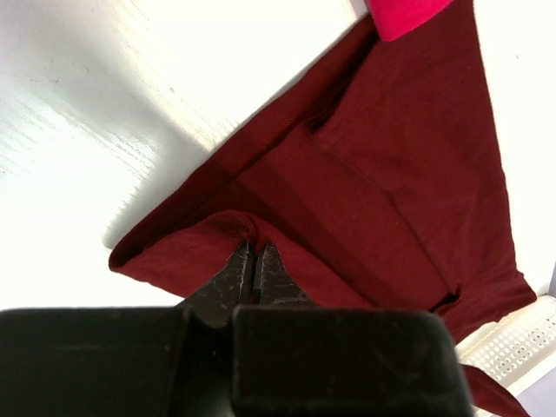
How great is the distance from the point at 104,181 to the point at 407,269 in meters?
0.29

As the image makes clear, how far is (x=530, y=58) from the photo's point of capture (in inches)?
9.38

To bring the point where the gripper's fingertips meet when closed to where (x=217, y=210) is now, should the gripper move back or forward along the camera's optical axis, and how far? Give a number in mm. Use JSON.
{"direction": "forward", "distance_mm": 48}

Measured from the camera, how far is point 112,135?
15.0 cm

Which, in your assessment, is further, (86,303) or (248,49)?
(86,303)

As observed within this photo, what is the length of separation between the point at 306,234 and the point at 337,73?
0.360 feet

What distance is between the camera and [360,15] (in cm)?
16.5

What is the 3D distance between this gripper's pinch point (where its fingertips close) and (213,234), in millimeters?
44

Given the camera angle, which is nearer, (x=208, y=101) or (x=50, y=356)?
(x=50, y=356)

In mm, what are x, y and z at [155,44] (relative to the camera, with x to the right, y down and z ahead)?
(-47, -67, 136)

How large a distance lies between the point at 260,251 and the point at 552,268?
2.182 feet

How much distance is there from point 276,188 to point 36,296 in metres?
0.14

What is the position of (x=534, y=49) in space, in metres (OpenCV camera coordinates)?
(0.183, -0.112, 0.234)

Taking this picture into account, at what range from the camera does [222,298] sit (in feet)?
0.28

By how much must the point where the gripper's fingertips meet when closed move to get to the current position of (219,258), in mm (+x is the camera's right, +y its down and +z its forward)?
(-24, 10, 45)

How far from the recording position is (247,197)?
20.1cm

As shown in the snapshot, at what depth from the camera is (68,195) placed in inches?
6.19

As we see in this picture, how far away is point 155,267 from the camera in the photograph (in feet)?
0.63

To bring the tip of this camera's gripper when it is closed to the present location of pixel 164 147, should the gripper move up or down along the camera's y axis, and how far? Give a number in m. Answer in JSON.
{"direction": "up", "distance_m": 0.048}

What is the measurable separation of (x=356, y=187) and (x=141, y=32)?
0.16m

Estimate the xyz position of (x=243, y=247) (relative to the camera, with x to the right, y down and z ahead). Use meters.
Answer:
(-0.011, 0.014, 0.135)

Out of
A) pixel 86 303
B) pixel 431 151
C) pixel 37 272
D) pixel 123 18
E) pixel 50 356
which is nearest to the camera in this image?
pixel 50 356

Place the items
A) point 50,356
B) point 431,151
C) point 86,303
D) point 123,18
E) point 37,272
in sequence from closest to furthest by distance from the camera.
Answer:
point 50,356 → point 123,18 → point 37,272 → point 86,303 → point 431,151

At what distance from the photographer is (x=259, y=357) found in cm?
3.2

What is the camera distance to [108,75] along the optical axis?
0.444 feet

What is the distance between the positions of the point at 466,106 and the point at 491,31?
45 mm
